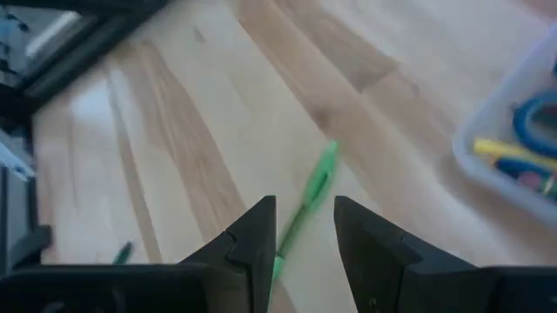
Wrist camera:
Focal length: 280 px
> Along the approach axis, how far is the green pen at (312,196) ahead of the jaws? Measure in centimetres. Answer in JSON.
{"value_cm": 9.6}
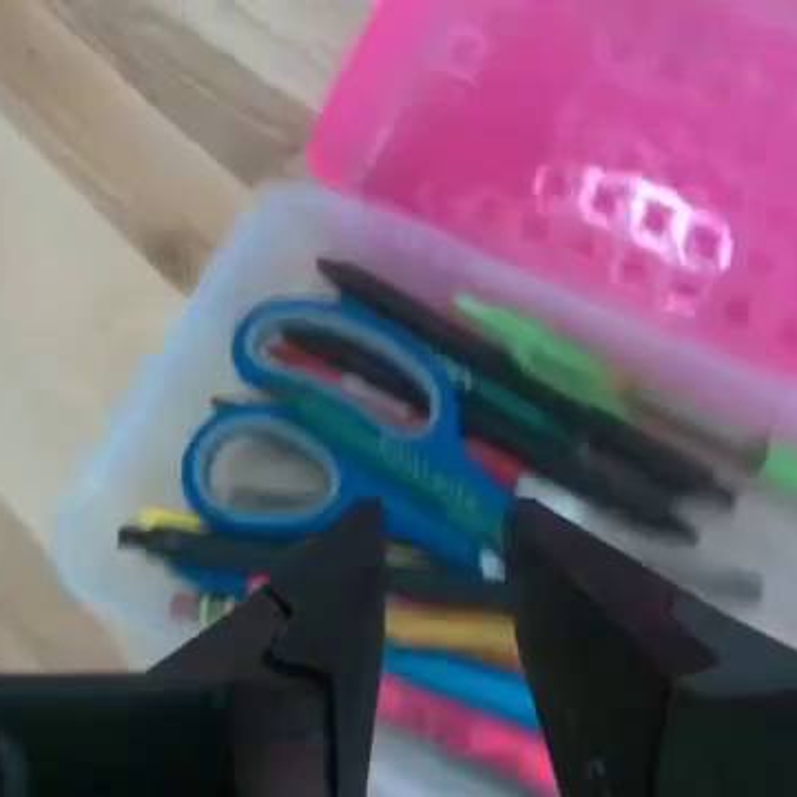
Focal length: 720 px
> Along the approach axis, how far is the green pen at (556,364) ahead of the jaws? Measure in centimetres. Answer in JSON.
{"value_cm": 11.2}
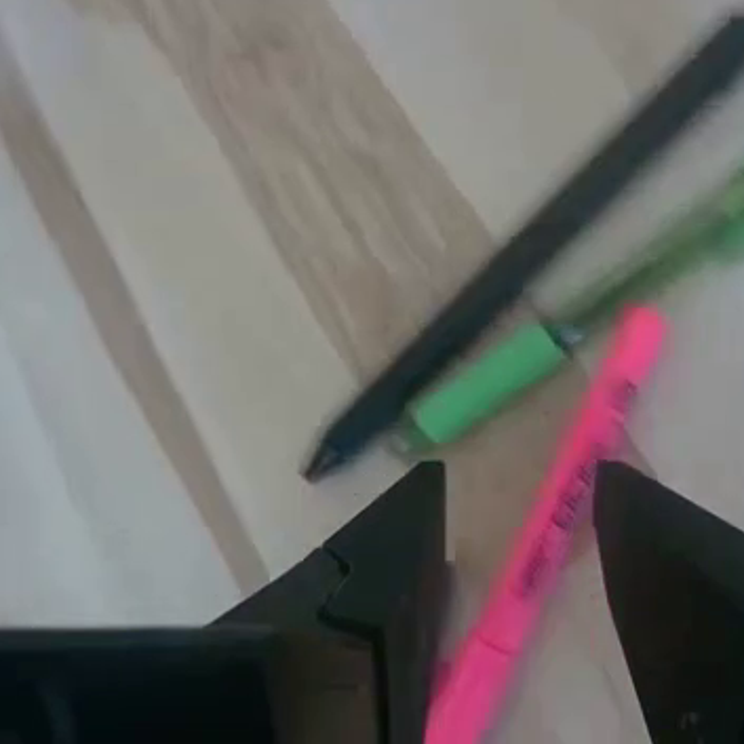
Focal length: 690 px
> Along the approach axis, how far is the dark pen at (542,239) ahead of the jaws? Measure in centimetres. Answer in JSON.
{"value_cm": 5.6}
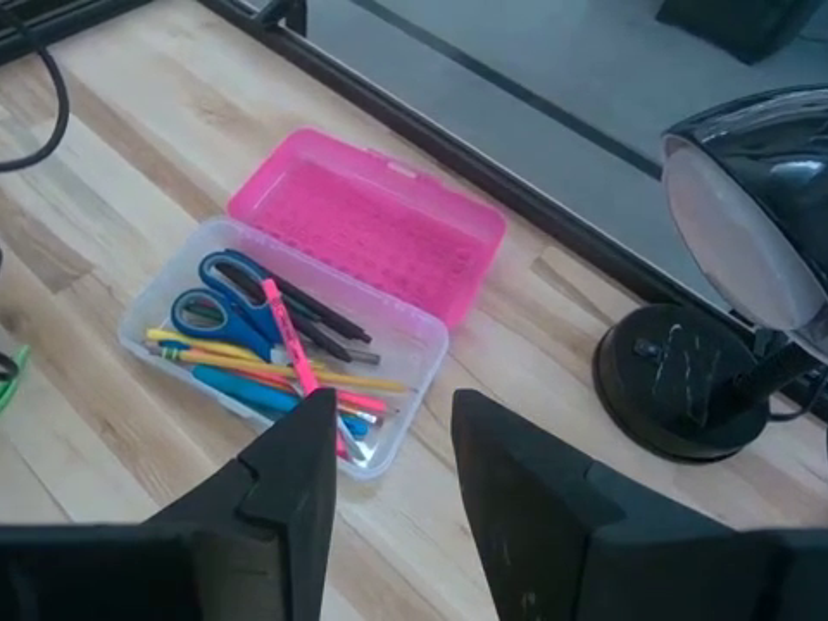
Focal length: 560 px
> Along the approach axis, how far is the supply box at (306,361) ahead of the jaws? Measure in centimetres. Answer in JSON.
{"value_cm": 27.1}
